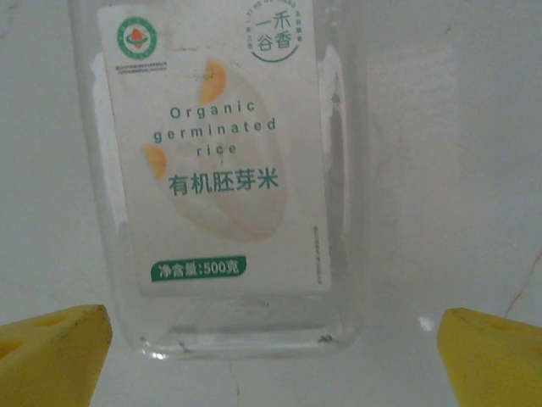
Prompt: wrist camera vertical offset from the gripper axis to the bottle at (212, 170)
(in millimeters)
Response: Moving 37mm up aligns it.

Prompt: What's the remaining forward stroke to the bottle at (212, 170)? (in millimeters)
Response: Approx. 22mm.

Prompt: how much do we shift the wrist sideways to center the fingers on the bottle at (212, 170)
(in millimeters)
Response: Close to 18mm to the left.

